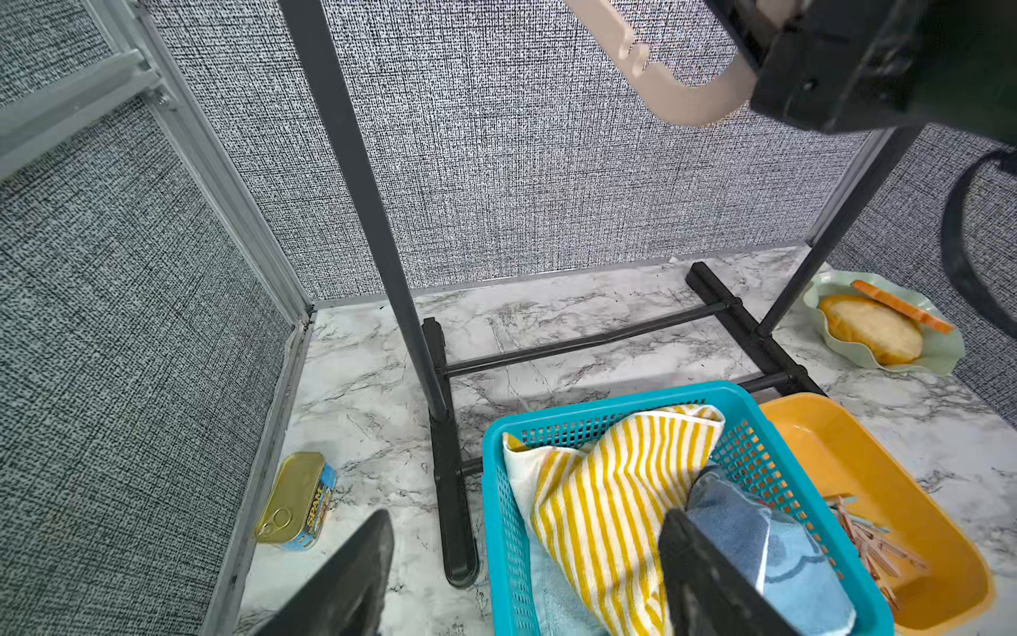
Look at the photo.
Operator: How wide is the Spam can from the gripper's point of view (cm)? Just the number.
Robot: 6.7
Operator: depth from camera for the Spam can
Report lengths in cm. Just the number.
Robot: 41.2
